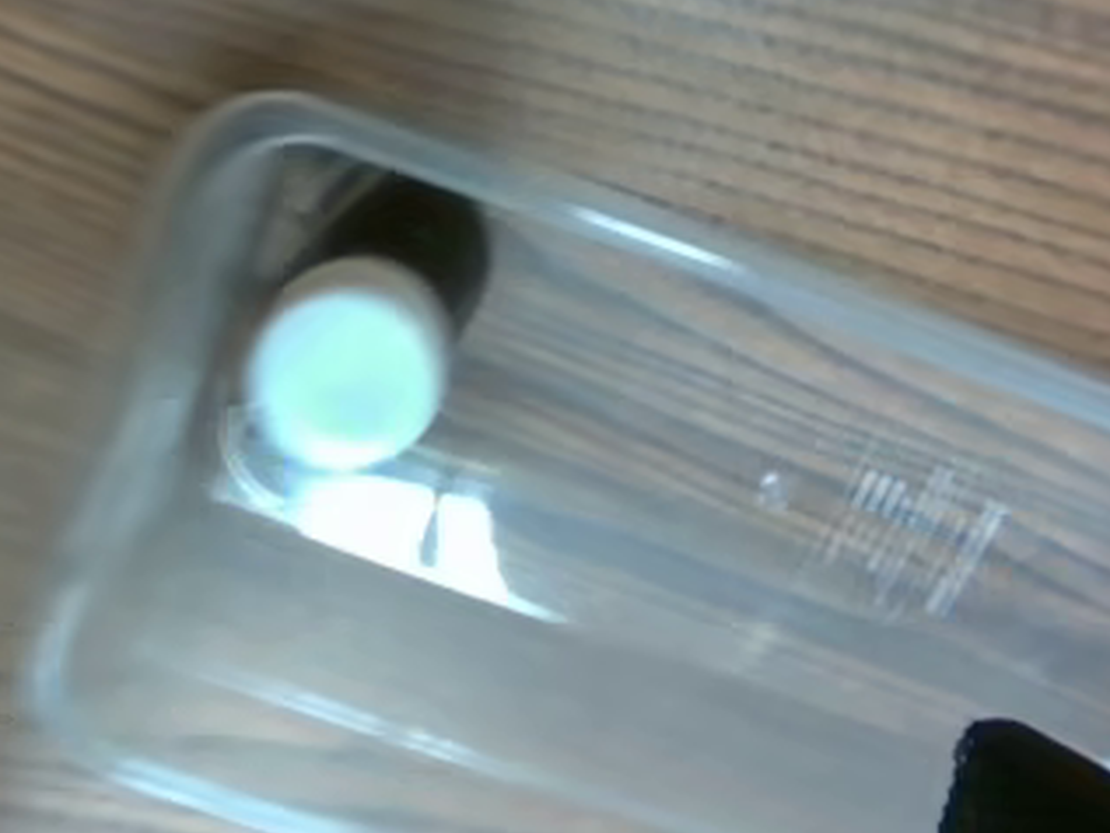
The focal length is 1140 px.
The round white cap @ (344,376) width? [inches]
1.2 in.
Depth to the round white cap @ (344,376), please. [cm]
17.0 cm.
